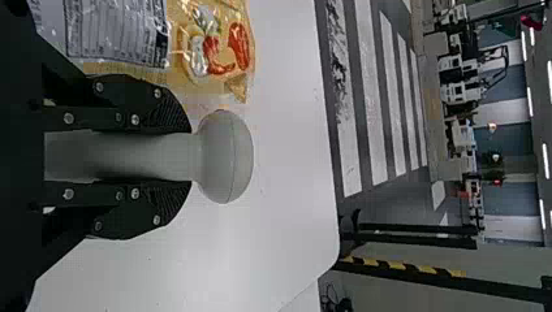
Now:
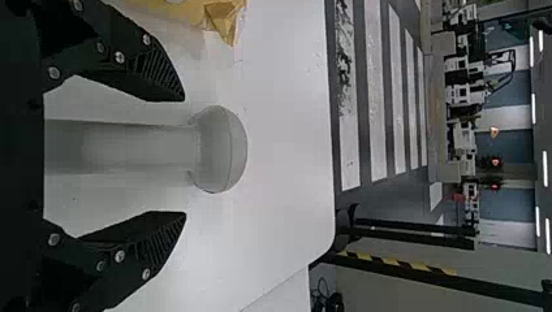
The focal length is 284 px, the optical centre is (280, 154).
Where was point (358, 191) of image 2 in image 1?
[360, 196]
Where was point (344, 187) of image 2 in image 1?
[346, 194]
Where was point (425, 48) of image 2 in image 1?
[417, 49]
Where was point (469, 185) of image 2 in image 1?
[471, 181]
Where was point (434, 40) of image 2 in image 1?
[426, 41]
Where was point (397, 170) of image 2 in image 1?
[398, 172]
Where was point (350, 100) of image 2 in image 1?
[347, 107]
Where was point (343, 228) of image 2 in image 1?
[347, 234]
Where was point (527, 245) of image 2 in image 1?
[535, 238]
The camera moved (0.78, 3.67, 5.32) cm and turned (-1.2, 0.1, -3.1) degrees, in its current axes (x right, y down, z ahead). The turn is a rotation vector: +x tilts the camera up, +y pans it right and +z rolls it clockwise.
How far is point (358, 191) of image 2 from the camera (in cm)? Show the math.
Same point in image 1: (360, 196)
Lens distortion: small
With the camera's turn undone = (360, 196) rotated by (1.2, -0.1, 3.1) degrees = (357, 194)
Shift in y = 194 - 191 = 3 px, too small to triangulate
Estimated depth ≈ 261.1 cm
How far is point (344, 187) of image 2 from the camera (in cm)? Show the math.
Same point in image 1: (346, 194)
Lens distortion: small
With the camera's turn undone = (346, 194) rotated by (1.2, -0.1, 3.1) degrees = (343, 191)
Shift in y = 191 - 187 = 4 px, too small to triangulate
Estimated depth ≈ 235.9 cm
